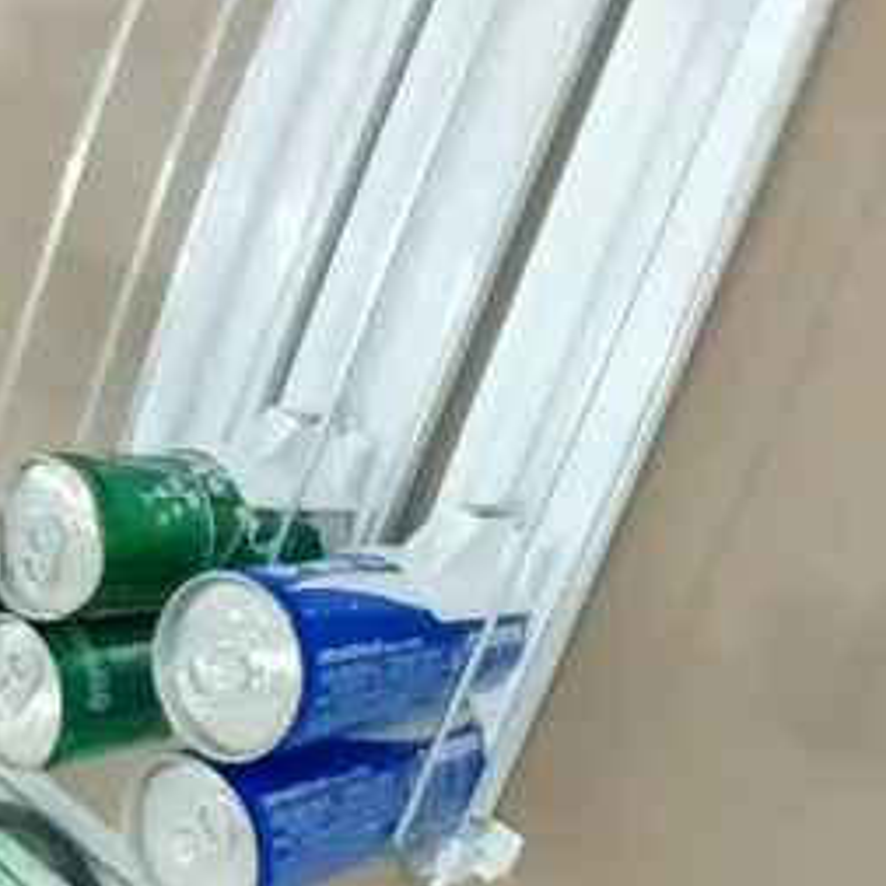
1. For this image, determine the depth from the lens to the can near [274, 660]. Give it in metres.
0.33
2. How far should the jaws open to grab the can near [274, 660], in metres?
0.05
